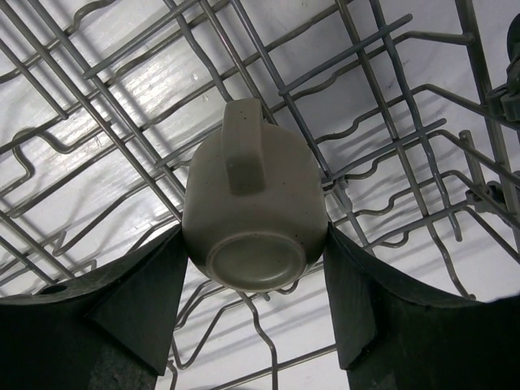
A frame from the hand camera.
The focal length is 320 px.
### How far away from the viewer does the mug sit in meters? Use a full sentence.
From the lens, the mug is about 0.11 meters away.

